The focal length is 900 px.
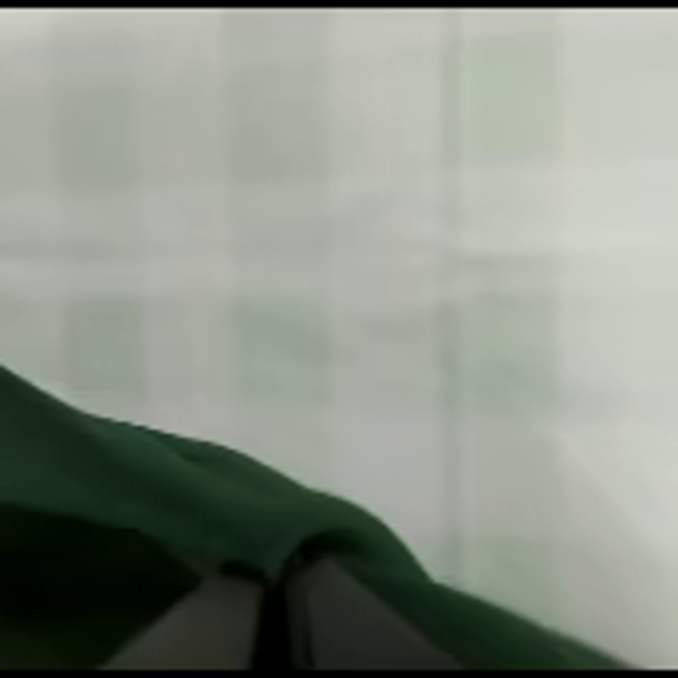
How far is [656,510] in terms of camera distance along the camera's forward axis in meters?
0.296

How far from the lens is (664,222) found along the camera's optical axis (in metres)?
0.295

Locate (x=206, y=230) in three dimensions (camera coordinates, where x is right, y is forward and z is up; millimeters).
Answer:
(-52, 354, 43)

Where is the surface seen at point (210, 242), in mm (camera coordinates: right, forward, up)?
(-50, 354, 38)

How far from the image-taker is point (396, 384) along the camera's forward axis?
32.7cm

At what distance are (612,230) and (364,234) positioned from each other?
0.276 ft

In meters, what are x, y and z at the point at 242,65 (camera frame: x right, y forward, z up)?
(-0.037, 0.347, 0.104)

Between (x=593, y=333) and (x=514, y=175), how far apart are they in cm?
5.9

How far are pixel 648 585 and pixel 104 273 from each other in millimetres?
237

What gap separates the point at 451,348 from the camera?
12.59 inches

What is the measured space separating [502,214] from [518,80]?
44 millimetres

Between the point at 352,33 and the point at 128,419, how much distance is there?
174 mm

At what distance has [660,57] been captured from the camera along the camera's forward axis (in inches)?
11.62

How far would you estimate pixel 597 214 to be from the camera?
302mm

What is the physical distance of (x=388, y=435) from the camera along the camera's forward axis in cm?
32.8

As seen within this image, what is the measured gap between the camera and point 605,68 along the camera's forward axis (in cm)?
30.1

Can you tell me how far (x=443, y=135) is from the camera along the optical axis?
32.0 centimetres

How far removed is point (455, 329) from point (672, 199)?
7.9 cm
